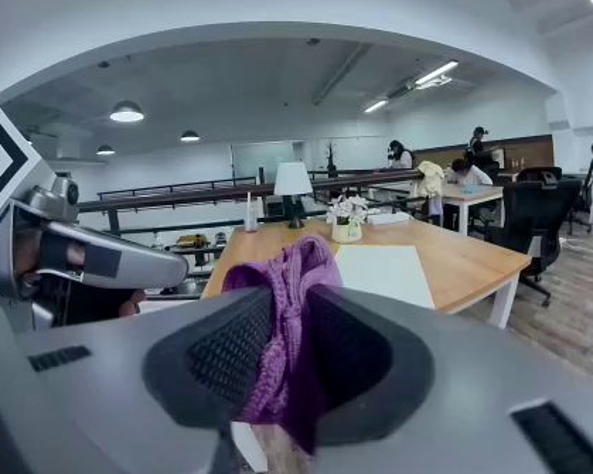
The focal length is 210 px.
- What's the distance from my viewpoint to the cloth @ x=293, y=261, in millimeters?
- 114 millimeters
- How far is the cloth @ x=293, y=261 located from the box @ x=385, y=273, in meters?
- 0.486 meters
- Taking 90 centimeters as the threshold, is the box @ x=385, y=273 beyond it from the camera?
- no
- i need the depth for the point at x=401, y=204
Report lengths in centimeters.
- 160.8 centimeters
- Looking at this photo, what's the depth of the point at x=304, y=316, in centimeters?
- 11.3 centimeters
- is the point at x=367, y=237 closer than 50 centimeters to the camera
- no
